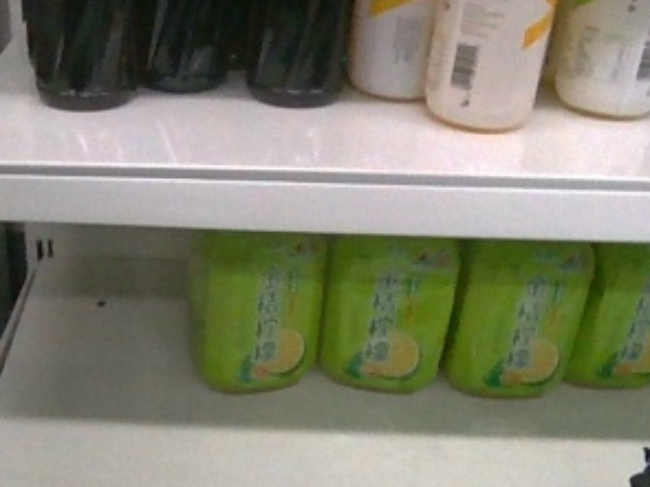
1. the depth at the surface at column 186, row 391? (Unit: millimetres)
It's 729 millimetres away.
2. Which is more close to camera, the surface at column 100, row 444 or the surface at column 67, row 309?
That would be the surface at column 100, row 444.
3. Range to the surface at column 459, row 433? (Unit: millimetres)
716 millimetres or so.
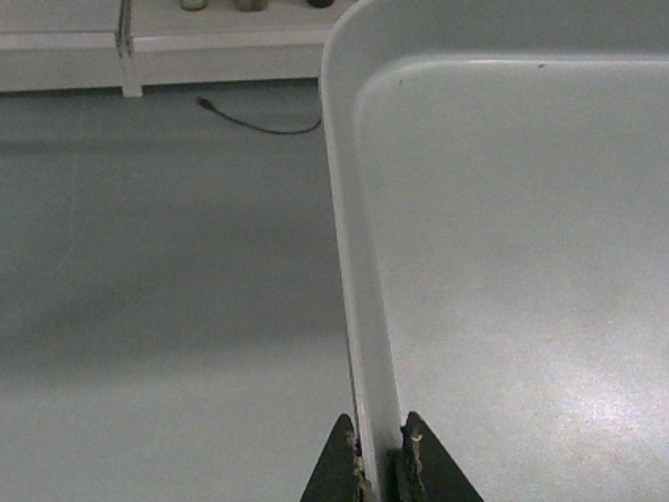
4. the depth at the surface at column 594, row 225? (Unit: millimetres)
It's 133 millimetres away.
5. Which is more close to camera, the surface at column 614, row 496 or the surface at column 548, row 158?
That would be the surface at column 614, row 496.
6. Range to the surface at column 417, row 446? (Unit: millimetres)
83 millimetres or so.
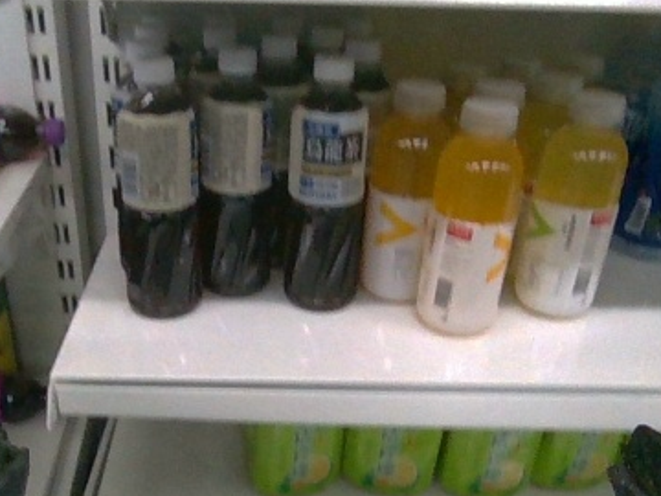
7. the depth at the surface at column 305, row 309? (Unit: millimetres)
It's 650 millimetres away.
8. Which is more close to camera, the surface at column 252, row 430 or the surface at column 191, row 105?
That would be the surface at column 191, row 105.
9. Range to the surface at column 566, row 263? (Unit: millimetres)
634 millimetres or so.
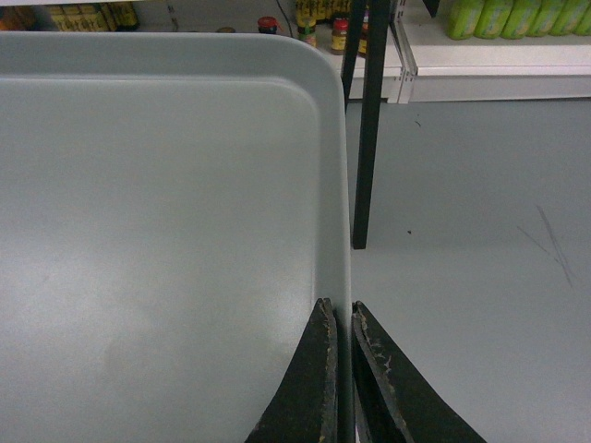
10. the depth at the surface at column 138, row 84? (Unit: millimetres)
It's 156 millimetres away.
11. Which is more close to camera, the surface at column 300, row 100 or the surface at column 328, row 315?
That would be the surface at column 328, row 315.
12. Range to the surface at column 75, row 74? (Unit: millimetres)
155 millimetres or so.
